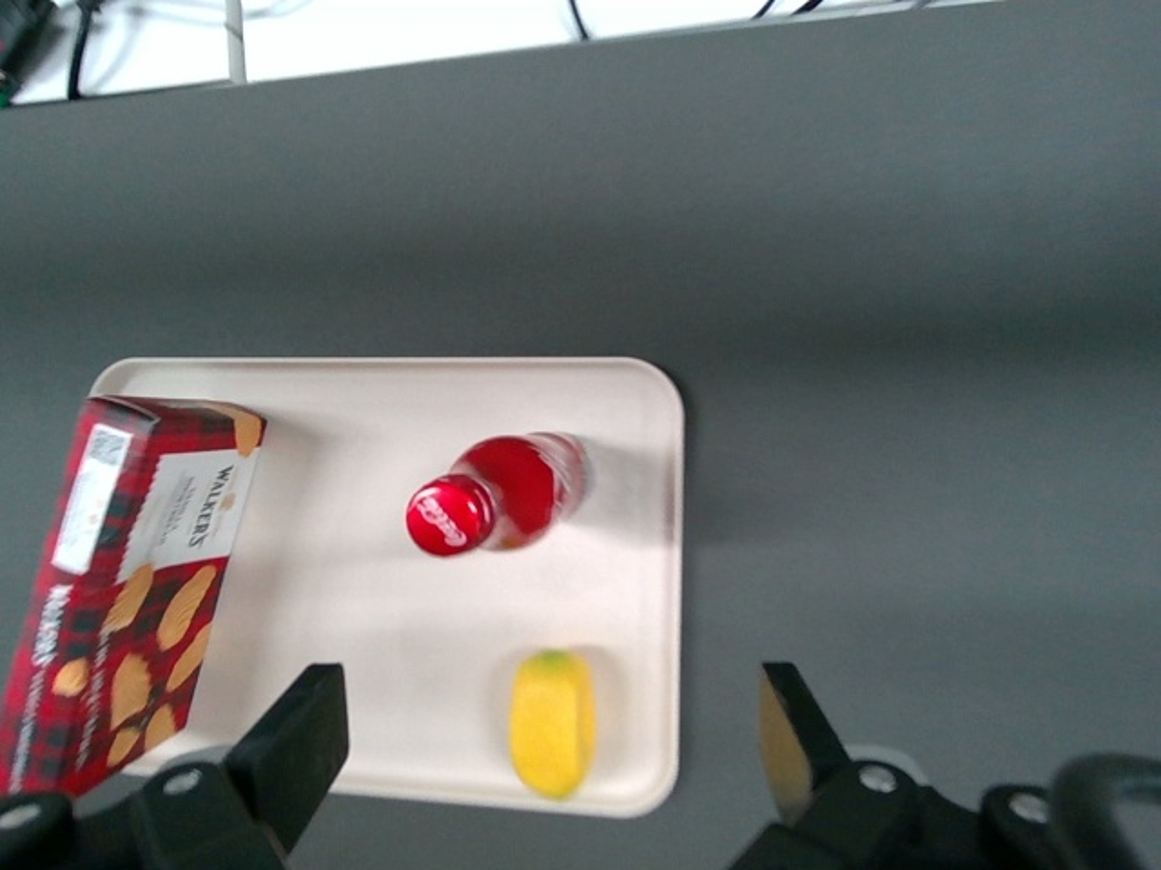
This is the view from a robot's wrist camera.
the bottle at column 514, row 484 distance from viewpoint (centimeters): 27.9
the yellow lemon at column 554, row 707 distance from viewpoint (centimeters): 37.2
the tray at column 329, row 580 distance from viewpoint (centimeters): 43.6
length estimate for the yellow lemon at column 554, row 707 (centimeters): 7.6
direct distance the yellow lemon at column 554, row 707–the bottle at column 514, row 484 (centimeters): 15.7
